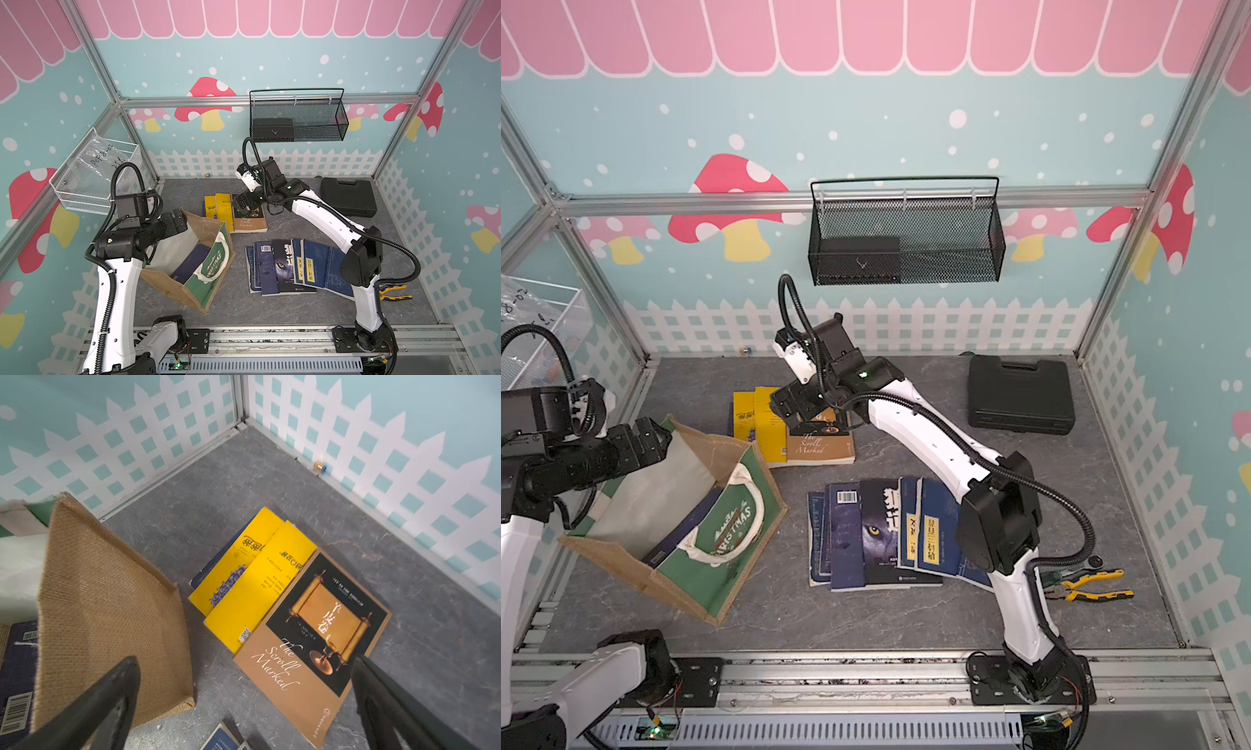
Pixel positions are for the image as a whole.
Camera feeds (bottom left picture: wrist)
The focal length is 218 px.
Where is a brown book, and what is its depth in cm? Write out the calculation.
Position in the image: (307, 640)
Endpoints: (274, 704), (364, 589)
Span in the image = sqrt((364 - 274)^2 + (704 - 589)^2) = 146 px
True span ≈ 20.8 cm
Depth = focal length * true span / span in the image = 218 * 20.8 / 146 = 31.1 cm
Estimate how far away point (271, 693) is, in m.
0.292
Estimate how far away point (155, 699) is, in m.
0.218
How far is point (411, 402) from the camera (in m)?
0.316
